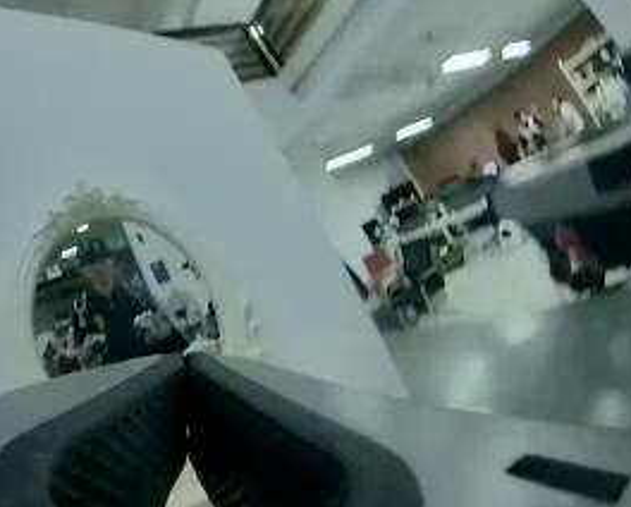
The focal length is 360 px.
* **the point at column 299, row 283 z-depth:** 1.18 m
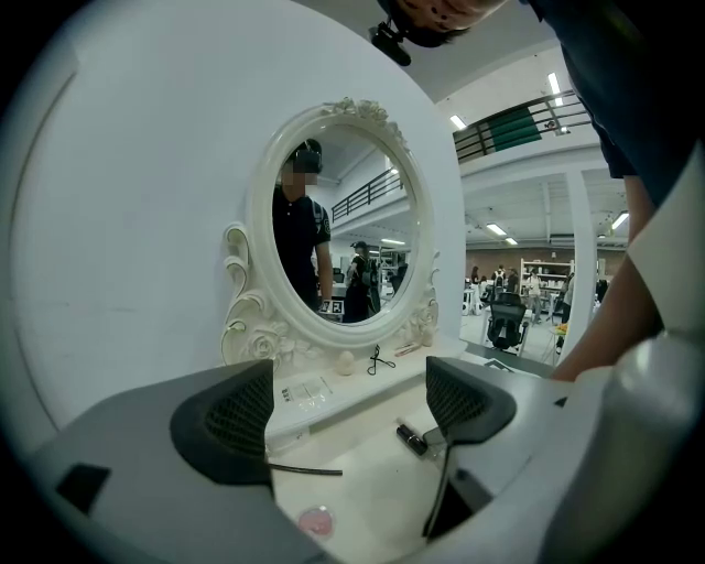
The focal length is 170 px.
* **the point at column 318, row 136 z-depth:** 0.34 m
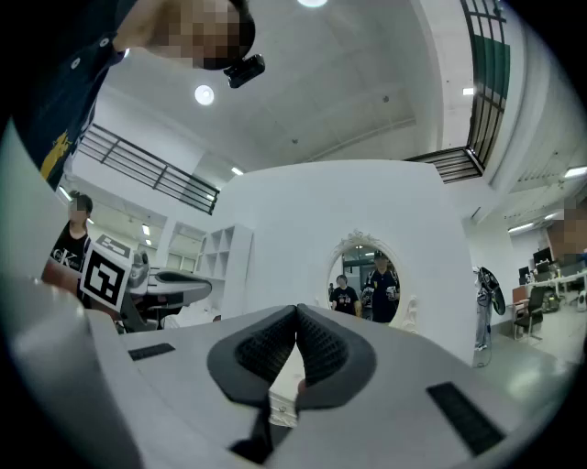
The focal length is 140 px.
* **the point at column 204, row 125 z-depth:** 3.18 m
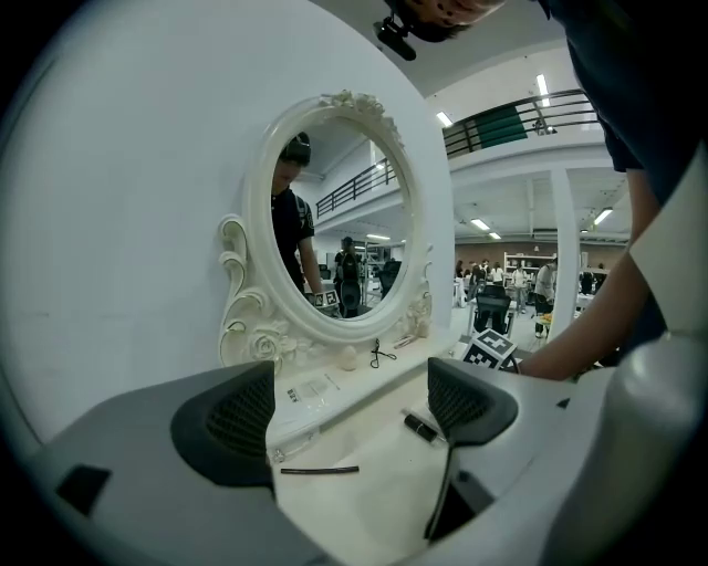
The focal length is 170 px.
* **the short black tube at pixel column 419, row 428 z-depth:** 0.26 m
